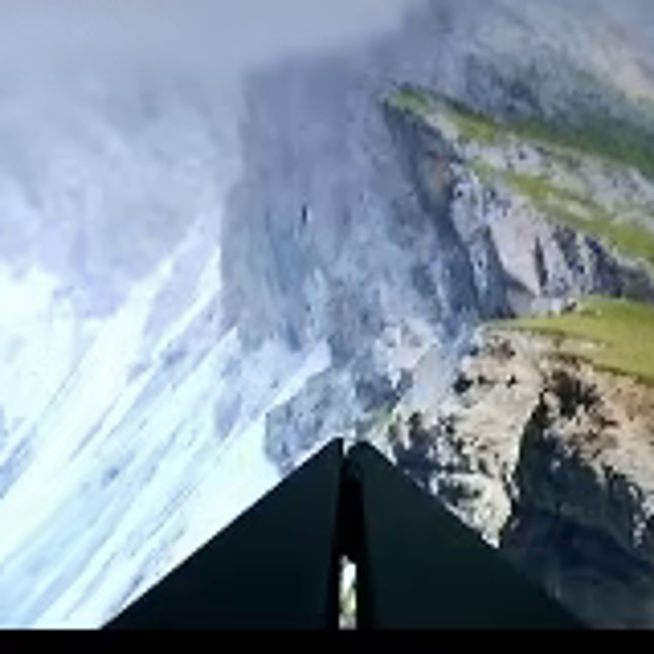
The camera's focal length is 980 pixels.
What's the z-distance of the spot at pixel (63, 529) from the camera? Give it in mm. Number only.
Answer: 482
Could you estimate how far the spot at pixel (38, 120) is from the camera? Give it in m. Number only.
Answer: 0.544
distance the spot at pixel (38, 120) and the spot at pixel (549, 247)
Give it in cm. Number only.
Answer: 30.3
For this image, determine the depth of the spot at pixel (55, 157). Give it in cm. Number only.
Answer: 54.0
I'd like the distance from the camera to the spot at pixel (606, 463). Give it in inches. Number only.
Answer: 21.7
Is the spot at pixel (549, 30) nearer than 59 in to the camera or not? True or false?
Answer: True
